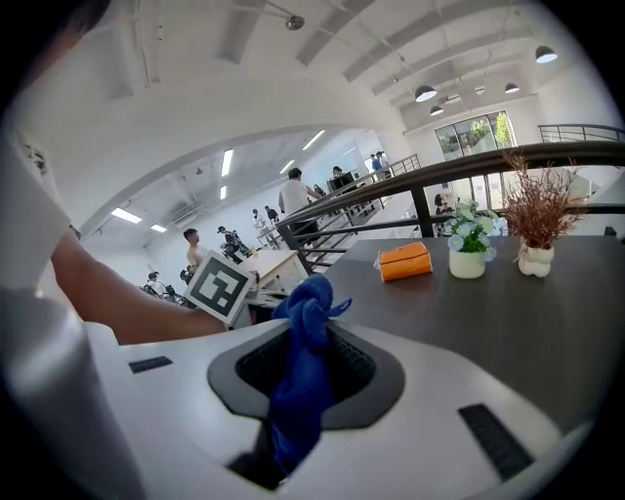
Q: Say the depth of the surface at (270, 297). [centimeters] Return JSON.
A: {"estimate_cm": 21.8}
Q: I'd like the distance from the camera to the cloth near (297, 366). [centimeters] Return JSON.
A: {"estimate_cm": 7.9}
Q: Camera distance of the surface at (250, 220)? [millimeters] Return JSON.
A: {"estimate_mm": 5353}
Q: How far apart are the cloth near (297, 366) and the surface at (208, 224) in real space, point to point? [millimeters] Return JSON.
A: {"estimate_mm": 5965}
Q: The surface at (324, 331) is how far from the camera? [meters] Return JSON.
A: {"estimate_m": 0.085}
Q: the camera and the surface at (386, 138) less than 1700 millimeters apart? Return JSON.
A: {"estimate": false}
